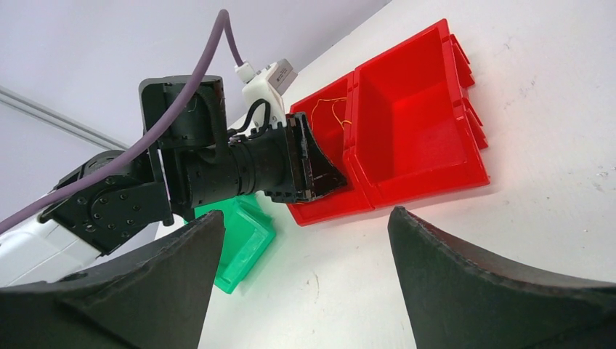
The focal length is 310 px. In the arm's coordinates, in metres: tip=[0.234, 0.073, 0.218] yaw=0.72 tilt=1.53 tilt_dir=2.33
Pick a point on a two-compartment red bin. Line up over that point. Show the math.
Two-compartment red bin: pixel (394, 121)
Going straight down, the gripper lands at: (469, 300)
Error right in the picture ≈ -0.026 m
Error up in the picture ≈ 0.234 m
Picture right, in the arm's axes = (cos(yaw), sin(yaw)) = (cos(0.72), sin(0.72)) = (0.752, 0.659)
Picture up, in the arm's axes = (-sin(yaw), cos(yaw)) = (-0.659, 0.752)
Move = error right × picture right + error up × picture up = -0.026 × (0.752, 0.659) + 0.234 × (-0.659, 0.752) = (-0.174, 0.159) m
Goal = tip + move = (0.234, 0.073) + (-0.174, 0.159) = (0.060, 0.232) m
Distance to move = √((-0.174)² + 0.159²) = 0.236 m
Lined up before the move (within 0.02 m)? 0.236 ≥ 0.02, so no
